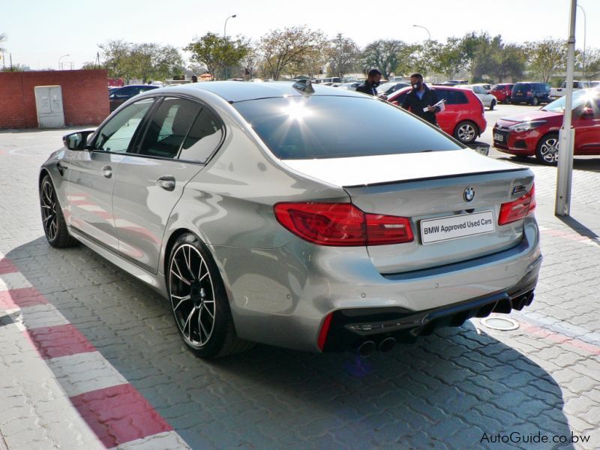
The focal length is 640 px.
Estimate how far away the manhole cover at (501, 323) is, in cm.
436.3
